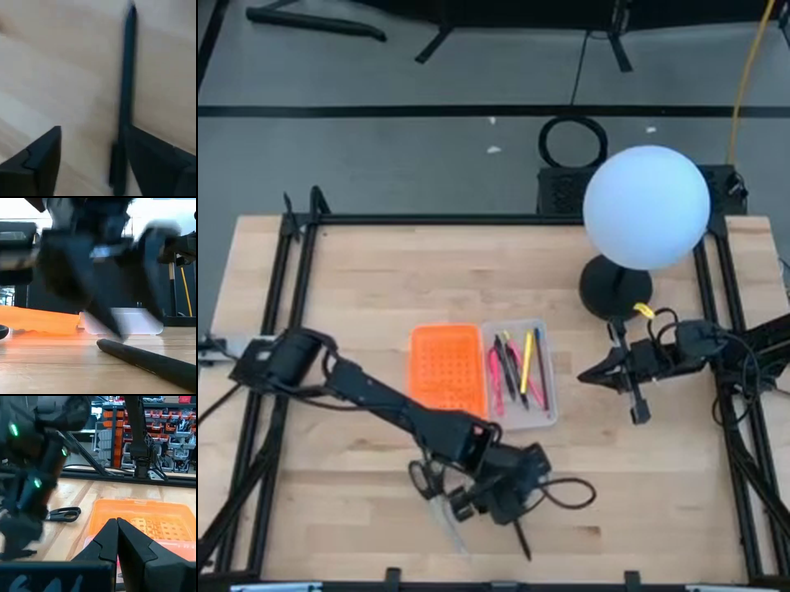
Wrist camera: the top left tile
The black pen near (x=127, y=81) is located 4.5 centimeters from the end effector's fingertips.
